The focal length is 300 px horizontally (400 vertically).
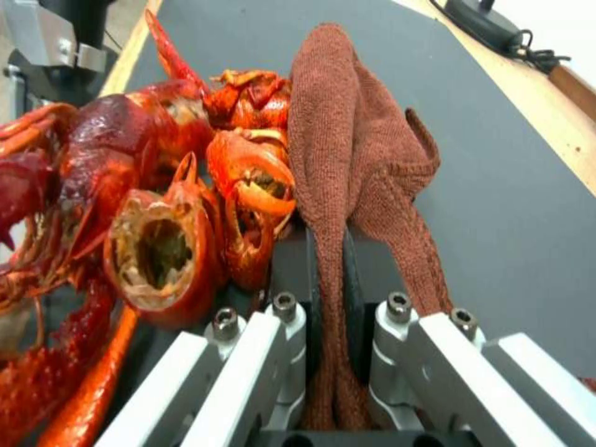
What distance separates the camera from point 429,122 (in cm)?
26.7

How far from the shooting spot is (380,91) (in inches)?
6.65

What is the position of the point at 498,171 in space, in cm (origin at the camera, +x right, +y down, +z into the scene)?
(17.1, -3.4, 25.5)

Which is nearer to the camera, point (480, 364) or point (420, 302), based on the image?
point (480, 364)

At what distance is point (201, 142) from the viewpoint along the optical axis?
146mm

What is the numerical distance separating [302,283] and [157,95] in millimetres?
94

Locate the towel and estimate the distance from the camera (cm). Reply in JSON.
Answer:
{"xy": [347, 155], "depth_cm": 13.3}

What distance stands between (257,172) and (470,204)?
165 mm

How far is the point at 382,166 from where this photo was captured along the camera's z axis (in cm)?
14.3

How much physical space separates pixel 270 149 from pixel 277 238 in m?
0.032

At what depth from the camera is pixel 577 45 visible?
54.1cm

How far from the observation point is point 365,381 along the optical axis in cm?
9.8

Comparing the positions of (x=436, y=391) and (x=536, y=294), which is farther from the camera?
(x=536, y=294)

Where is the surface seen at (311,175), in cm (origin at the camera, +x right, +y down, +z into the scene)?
(0.6, -1.6, 12.8)

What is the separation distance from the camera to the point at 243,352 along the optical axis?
7.1 centimetres

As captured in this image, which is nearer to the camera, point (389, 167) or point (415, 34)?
point (389, 167)

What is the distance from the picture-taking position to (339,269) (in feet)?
0.375

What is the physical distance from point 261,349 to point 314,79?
10.4 cm
